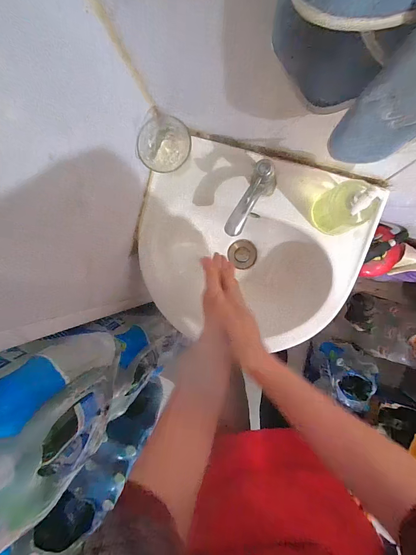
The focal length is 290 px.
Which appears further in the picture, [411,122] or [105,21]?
[105,21]

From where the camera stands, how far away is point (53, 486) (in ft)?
1.148

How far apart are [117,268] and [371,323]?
90.0 centimetres

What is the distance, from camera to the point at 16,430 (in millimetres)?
279

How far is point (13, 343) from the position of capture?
1.075ft

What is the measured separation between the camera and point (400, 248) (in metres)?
0.741

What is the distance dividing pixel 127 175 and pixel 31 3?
236 mm

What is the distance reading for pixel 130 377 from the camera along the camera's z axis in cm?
56.2

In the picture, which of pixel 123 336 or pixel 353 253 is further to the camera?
pixel 123 336

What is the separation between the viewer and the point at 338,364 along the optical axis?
1.019m

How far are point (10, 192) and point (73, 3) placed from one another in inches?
7.20

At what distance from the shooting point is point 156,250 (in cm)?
57.3

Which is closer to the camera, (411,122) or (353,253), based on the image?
(411,122)

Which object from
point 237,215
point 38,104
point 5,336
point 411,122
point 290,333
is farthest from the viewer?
point 290,333

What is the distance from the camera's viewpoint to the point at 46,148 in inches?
11.54

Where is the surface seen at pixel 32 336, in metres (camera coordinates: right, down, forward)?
(-0.213, 0.072, 0.356)

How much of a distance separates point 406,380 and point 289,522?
91.7 cm

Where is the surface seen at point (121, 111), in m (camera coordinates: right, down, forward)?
(-0.118, -0.226, 0.399)

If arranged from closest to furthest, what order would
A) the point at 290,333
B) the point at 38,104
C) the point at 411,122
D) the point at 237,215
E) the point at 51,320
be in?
the point at 411,122 < the point at 38,104 < the point at 51,320 < the point at 237,215 < the point at 290,333

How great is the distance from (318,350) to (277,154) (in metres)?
0.815

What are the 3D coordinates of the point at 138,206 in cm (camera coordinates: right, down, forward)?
(-12.6, -13.0, 53.5)

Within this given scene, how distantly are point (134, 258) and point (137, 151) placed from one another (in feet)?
0.651

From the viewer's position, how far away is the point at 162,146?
510mm
